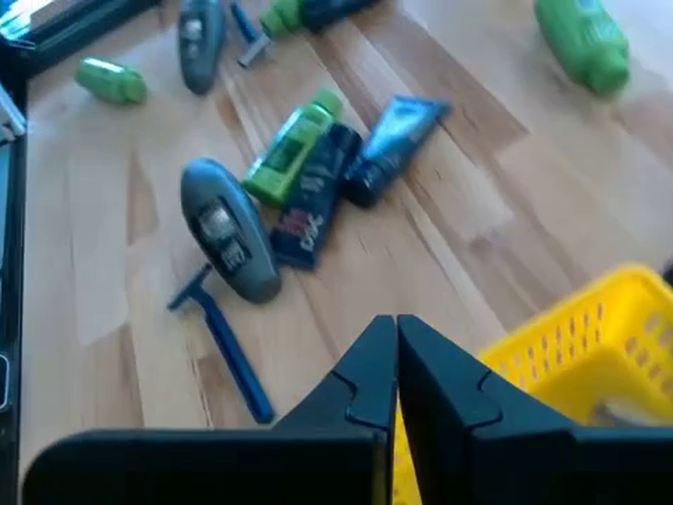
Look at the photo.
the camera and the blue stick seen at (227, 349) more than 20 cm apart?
Yes.
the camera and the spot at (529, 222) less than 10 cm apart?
No.
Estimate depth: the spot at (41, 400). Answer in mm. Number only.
320
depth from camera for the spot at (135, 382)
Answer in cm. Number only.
30
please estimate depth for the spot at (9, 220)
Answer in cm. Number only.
44
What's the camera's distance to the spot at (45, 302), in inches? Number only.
14
